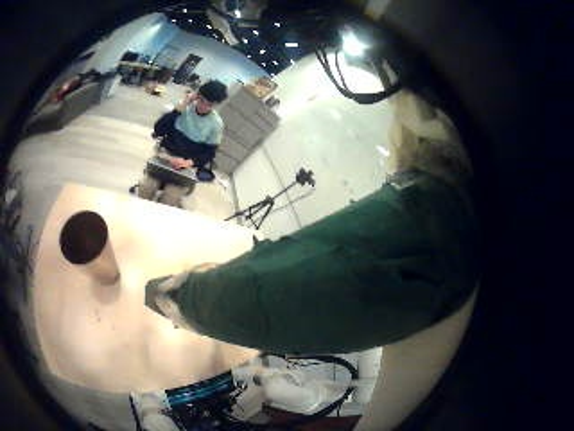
> Between the surface at 135,241 and the surface at 151,149, what's closest to the camera?
the surface at 135,241
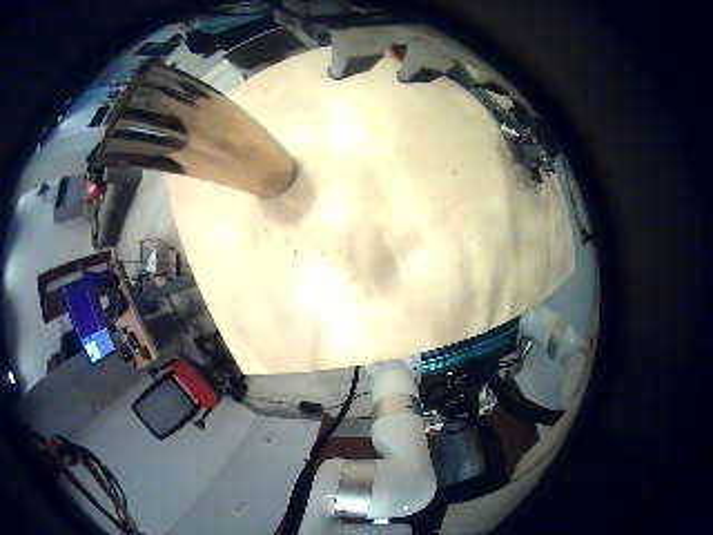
> Between the surface at 232,201 and the surface at 157,232, what's closest to the camera?
the surface at 232,201
